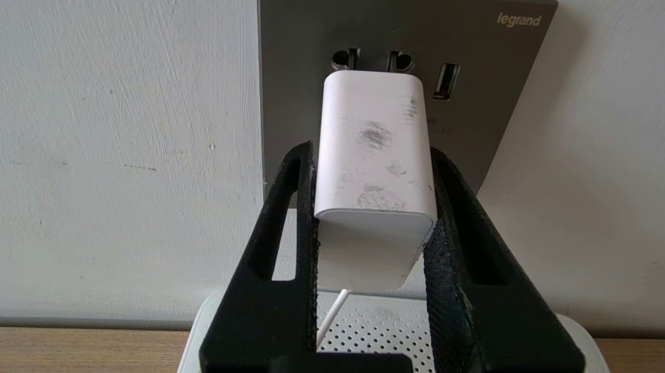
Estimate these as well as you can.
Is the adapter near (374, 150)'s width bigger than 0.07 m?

No

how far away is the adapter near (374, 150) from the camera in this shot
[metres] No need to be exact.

0.11

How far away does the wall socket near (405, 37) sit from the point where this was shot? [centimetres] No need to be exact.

13

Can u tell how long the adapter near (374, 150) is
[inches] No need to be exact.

3

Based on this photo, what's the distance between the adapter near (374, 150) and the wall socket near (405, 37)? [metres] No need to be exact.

0.04

